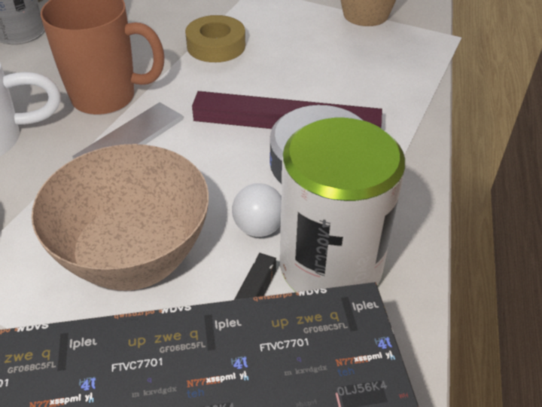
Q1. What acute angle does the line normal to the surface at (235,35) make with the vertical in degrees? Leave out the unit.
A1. 1

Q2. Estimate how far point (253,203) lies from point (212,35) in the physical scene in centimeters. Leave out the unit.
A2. 28.8

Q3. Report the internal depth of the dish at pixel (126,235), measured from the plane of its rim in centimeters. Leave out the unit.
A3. 4.5

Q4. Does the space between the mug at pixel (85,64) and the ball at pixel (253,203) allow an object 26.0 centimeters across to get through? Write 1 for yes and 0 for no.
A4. 0

